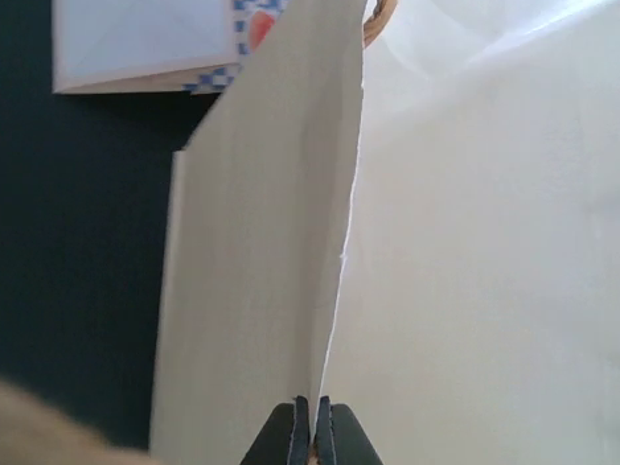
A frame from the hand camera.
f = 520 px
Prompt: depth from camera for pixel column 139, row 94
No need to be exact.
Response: Approx. 0.45 meters.

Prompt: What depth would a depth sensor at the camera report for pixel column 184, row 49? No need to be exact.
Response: Approx. 0.42 meters.

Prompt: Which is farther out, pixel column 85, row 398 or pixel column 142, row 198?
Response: Pixel column 142, row 198.

